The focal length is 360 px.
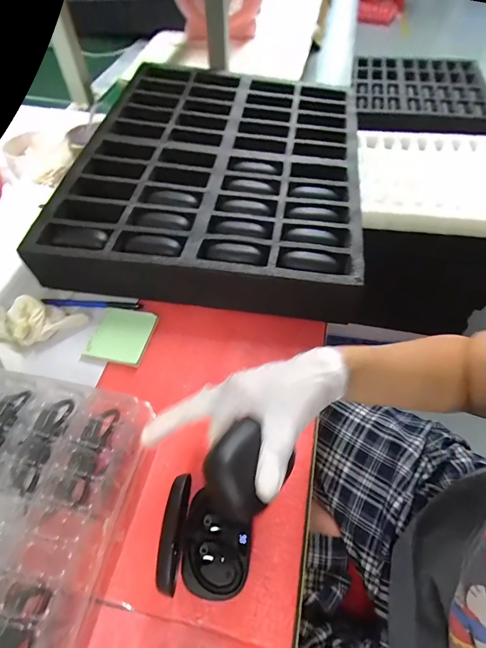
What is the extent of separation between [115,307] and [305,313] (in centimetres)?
26.3

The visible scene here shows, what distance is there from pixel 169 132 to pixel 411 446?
2.102ft

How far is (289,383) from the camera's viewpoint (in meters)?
0.291

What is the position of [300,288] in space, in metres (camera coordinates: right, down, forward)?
(0.070, -0.043, 0.444)

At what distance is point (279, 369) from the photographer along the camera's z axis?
0.307 meters

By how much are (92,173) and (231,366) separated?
378 mm

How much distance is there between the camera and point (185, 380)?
44.1 cm

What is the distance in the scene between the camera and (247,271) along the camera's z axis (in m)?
0.445

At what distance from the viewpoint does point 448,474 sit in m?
0.504

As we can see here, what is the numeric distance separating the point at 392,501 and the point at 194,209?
0.483m

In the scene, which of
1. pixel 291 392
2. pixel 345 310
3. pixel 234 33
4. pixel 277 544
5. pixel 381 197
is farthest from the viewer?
pixel 234 33

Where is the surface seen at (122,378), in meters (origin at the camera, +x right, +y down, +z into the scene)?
(-0.148, 0.067, 0.447)

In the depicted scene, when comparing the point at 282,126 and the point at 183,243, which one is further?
the point at 282,126

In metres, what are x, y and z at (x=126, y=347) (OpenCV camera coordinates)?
(-0.147, 0.029, 0.457)

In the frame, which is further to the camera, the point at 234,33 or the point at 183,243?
the point at 234,33

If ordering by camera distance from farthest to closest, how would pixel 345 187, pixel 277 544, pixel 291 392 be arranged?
pixel 345 187, pixel 277 544, pixel 291 392

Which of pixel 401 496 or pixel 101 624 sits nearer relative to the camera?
pixel 101 624

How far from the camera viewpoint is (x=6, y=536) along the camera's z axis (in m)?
0.289

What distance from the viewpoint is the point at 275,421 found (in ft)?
0.900

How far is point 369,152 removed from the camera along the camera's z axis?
1237mm

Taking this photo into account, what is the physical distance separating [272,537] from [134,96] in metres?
0.791

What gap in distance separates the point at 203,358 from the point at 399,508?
318 millimetres

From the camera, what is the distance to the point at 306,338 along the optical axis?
0.480 meters
